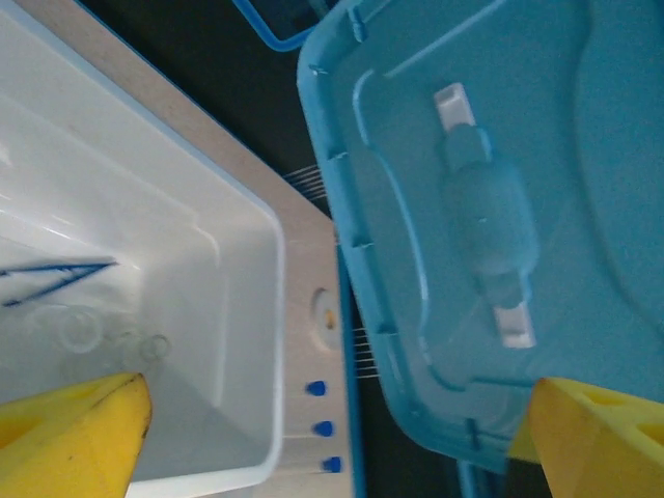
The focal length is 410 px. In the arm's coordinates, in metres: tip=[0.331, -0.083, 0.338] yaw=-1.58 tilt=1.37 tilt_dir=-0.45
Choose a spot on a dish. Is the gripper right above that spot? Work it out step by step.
Dish: pixel (78, 327)
Where the gripper would land: left of the image
Offset right in the image ≈ 0.112 m
Offset up in the image ≈ 0.119 m
Image right, in the arm's axes = (cos(yaw), sin(yaw)) = (cos(-1.58), sin(-1.58)) = (-0.009, -1.000)
Image up, in the arm's axes = (-sin(yaw), cos(yaw)) = (1.000, -0.009)
Move = offset right × image right + offset up × image up = 0.112 × (-0.009, -1.000) + 0.119 × (1.000, -0.009) = (0.118, -0.113) m
Goal = tip + move = (0.331, -0.083) + (0.118, -0.113) = (0.449, -0.196) m
Distance to move = √(0.118² + (-0.113)²) = 0.163 m
Lined up (within 0.02 m)? 0.163 ≥ 0.02, so no
